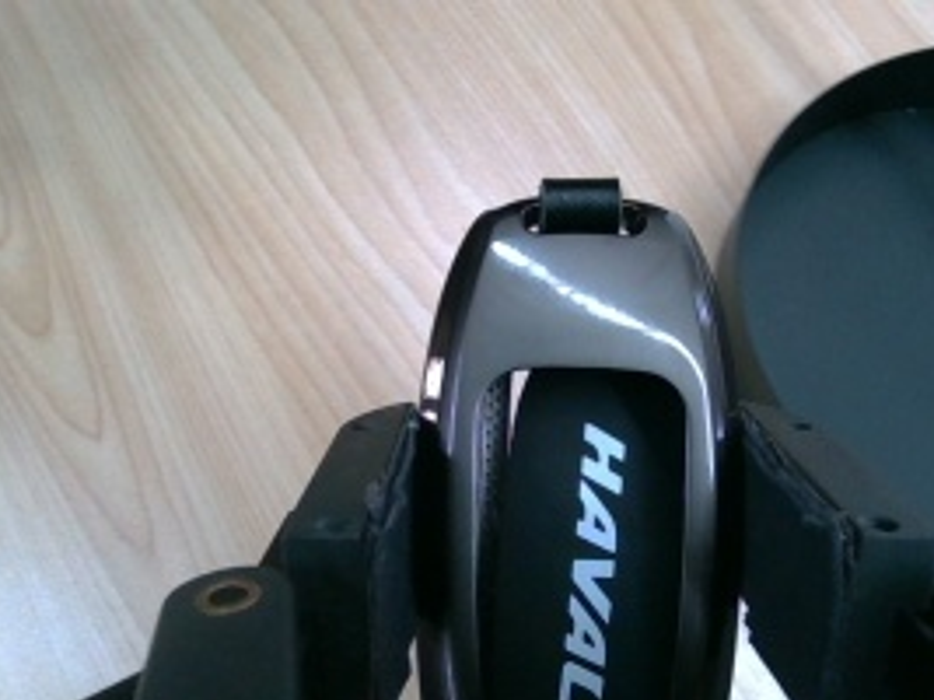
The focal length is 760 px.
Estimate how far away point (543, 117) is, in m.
0.253
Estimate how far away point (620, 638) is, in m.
0.087
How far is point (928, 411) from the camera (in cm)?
22.5
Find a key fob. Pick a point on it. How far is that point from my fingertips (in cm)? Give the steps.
Where the fingertips would meet: at (569, 463), depth ≈ 11.2 cm
Key fob: at (578, 579), depth ≈ 8.7 cm
Ahead = object depth - fingertip depth = 8.7 - 11.2 = -2.5 cm
Right of the fingertips ≈ -0.1 cm
Down from the fingertips ≈ 1.2 cm
Straight-line distance = √(ahead² + right² + down²) = √((-2.5)² + (-0.1)² + 1.2²) = 2.8 cm
